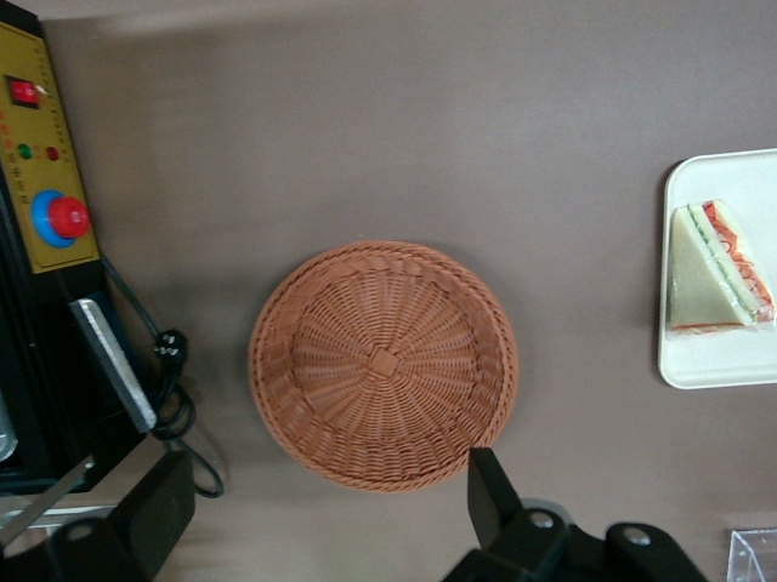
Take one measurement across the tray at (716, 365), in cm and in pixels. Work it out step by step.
Real size ~ 26.8 cm
Opposite edges: (717, 154), (717, 387)
Size in the image = 387 - 154 = 233 px
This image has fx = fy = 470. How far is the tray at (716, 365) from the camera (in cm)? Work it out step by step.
Distance = focal length * real size / size in the image = 470 * 26.8 / 233 = 54.1 cm
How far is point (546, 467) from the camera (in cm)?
59.5
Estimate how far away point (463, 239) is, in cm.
53.0
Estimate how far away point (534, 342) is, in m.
0.56
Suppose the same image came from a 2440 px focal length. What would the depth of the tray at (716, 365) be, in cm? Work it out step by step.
Distance = focal length * real size / size in the image = 2440 * 26.8 / 233 = 280.7 cm
